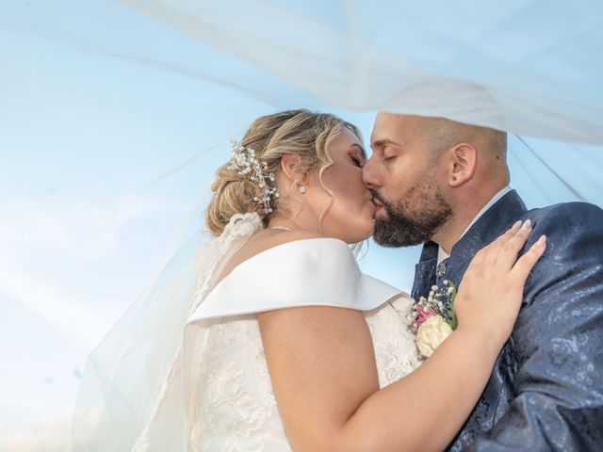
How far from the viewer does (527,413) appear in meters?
2.39

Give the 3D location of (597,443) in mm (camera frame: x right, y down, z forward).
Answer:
(946, 694, 2348)

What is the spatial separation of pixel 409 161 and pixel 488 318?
1233 millimetres

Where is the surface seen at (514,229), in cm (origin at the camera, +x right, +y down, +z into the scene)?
(87, 1, 299)

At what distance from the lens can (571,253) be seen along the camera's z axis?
267cm

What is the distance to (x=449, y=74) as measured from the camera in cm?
224

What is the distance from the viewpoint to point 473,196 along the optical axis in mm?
3637

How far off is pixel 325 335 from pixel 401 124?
147 cm

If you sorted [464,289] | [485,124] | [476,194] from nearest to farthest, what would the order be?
1. [485,124]
2. [464,289]
3. [476,194]

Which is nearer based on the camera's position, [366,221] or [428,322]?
[428,322]

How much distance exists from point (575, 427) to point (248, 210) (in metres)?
1.99

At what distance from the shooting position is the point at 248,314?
119 inches

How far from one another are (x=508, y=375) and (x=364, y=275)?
2.54ft

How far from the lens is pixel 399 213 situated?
3795 millimetres

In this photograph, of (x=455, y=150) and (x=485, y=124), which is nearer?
(x=485, y=124)

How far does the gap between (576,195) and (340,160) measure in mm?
1200

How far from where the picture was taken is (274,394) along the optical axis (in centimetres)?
279

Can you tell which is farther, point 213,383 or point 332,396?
point 213,383

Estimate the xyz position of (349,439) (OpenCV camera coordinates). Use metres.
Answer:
(0.16, 0.70, 2.40)

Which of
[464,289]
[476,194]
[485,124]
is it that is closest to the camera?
[485,124]

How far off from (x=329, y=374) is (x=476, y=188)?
4.92 ft

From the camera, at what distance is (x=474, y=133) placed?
11.9 ft

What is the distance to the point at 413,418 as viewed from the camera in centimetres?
244
